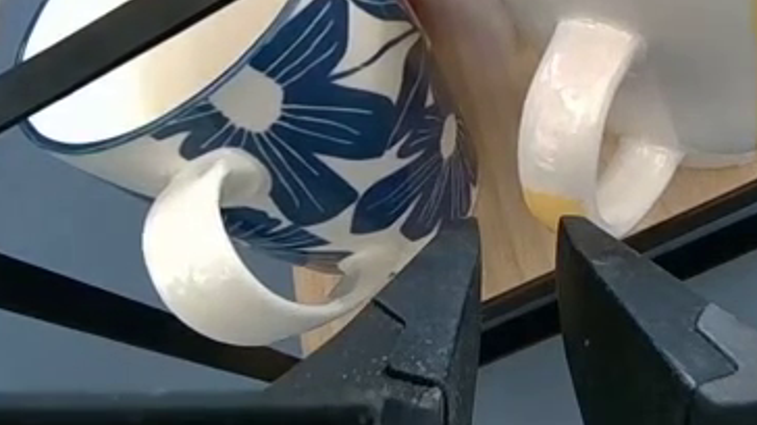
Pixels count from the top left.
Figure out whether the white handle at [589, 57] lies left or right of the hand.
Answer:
Right
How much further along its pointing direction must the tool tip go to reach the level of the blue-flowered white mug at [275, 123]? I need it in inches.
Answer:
1.5 in
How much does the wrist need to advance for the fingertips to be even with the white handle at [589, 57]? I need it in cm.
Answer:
5.0 cm
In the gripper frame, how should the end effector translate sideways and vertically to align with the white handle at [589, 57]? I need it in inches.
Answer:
0.6 in to the right and 0.8 in up
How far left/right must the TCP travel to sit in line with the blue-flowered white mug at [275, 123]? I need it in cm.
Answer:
5.2 cm to the left
